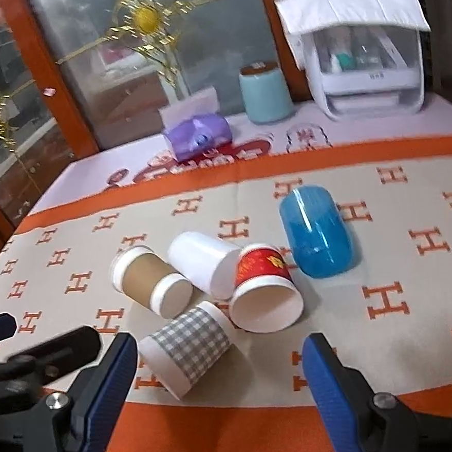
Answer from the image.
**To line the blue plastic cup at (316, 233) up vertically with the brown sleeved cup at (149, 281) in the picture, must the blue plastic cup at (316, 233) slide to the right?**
no

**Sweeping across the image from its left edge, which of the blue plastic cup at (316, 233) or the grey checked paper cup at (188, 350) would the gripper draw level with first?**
the grey checked paper cup

